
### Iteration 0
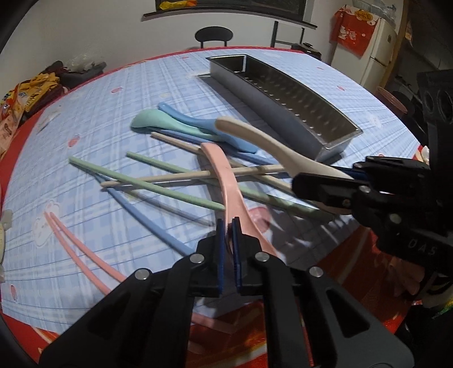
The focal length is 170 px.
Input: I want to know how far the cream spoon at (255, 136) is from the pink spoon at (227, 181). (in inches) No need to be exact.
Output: roughly 2in
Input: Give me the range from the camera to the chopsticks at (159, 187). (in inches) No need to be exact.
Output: Approximately 6in.
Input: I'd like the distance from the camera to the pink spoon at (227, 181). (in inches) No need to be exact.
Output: Around 6in.

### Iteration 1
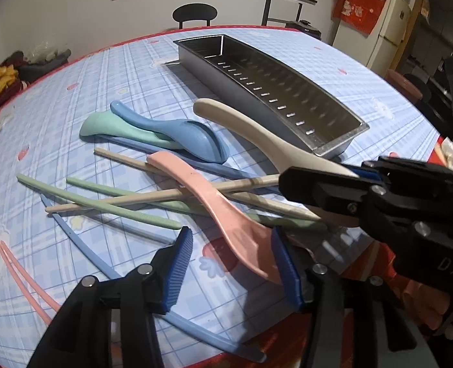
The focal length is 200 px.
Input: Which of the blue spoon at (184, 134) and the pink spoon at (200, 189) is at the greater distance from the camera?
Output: That's the blue spoon.
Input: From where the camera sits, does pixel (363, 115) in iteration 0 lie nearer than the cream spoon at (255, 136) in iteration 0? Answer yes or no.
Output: no
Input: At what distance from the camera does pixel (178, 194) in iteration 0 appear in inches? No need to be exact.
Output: Its depth is about 6in.

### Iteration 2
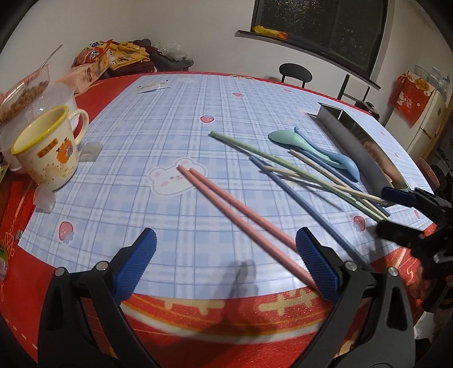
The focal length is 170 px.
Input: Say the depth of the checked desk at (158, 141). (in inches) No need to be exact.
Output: Looks like 9in.

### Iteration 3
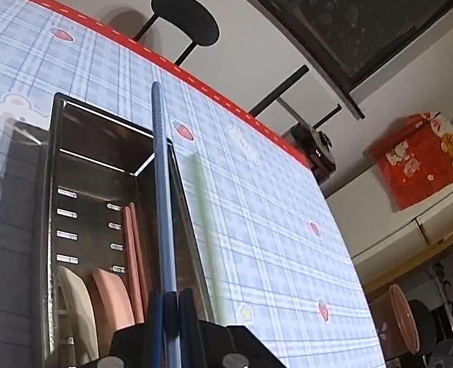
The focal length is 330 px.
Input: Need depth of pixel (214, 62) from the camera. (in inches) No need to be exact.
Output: About 51in.
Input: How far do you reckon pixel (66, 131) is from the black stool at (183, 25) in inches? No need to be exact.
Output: The distance is about 35in.

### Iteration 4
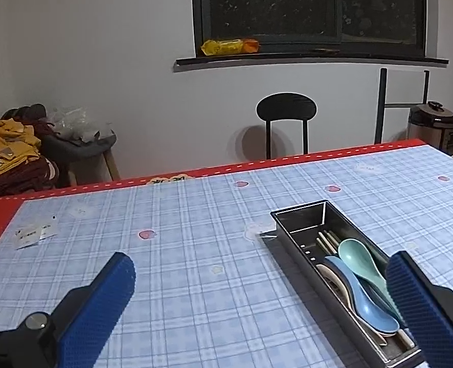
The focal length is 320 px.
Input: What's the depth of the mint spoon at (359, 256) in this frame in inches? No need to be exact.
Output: The depth is 14in.
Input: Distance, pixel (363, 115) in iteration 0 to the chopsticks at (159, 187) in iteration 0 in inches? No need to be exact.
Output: About 17in apart.
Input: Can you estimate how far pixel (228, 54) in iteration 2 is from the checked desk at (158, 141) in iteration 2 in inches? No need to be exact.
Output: It comes to 46in.
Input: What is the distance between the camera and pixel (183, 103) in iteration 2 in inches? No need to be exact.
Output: 13in, roughly.
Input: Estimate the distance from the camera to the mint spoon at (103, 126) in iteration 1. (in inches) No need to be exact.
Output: Roughly 6in from the viewpoint.
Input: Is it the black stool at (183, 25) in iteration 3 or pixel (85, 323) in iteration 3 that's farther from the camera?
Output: That's the black stool at (183, 25) in iteration 3.
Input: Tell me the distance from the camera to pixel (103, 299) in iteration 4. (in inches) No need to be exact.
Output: That's 3in.
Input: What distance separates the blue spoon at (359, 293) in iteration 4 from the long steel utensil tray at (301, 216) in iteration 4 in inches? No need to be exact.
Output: Straight line: 7in.
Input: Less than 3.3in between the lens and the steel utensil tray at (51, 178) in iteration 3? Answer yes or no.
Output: no
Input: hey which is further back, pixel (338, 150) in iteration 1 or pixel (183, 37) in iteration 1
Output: Pixel (183, 37) in iteration 1 is the farther one.
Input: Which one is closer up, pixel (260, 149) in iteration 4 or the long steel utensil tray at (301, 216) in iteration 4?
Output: That's the long steel utensil tray at (301, 216) in iteration 4.
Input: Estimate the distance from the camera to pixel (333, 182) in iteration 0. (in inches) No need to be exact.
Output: I'd estimate 4in.
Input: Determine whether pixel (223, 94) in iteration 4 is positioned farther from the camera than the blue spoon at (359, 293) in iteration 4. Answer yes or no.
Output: yes
